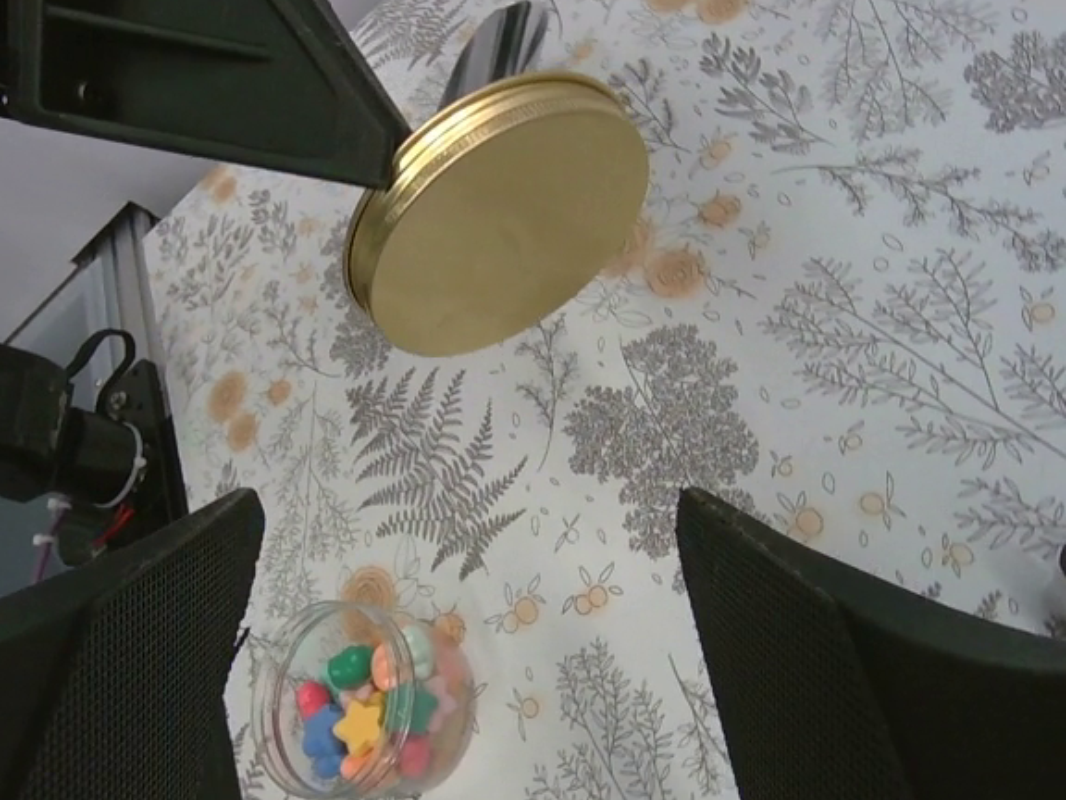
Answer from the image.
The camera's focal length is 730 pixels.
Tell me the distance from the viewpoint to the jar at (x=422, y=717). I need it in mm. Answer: 311 millimetres
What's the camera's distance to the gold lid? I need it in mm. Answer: 170 millimetres
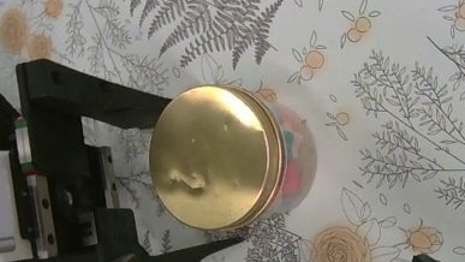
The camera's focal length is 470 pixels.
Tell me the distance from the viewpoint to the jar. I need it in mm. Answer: 257 millimetres
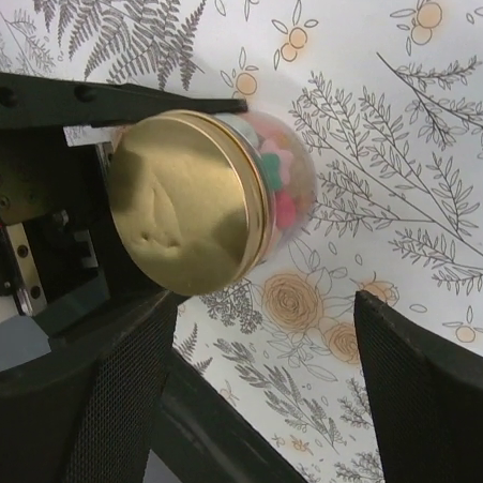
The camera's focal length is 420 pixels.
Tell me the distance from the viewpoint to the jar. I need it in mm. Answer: 173 millimetres
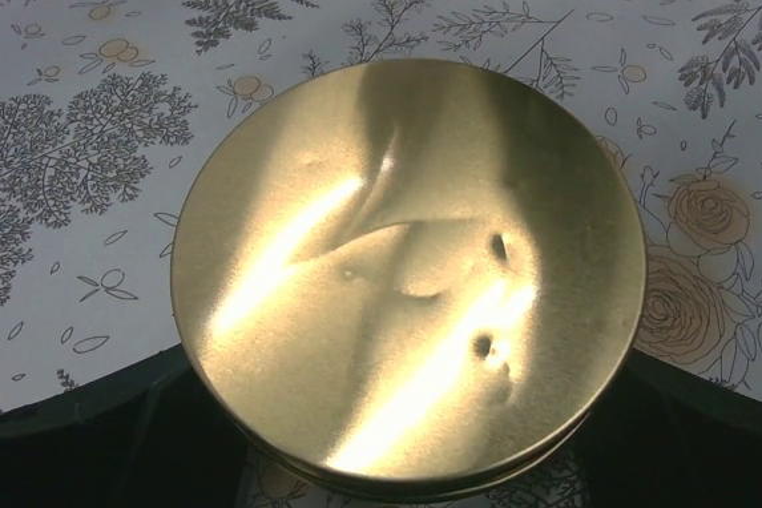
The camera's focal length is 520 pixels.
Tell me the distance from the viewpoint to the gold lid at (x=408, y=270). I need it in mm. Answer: 88 millimetres
